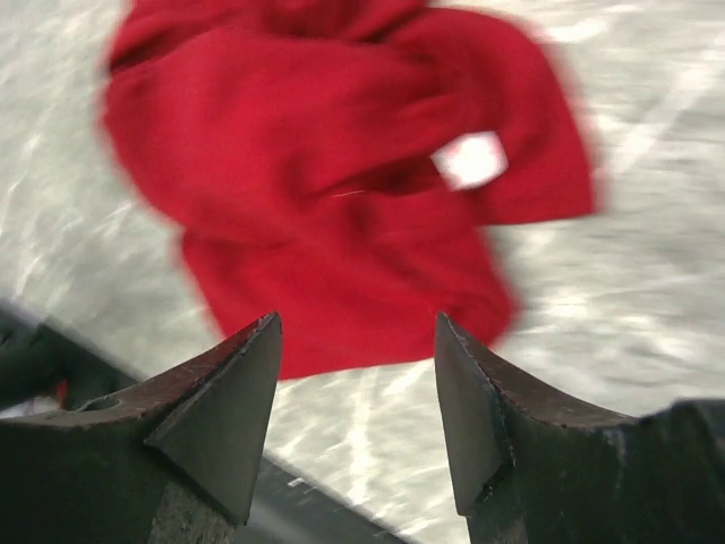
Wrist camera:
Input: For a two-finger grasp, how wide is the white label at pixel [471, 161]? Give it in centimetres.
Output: About 3.4 centimetres
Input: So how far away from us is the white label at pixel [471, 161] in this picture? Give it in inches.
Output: About 9.6 inches
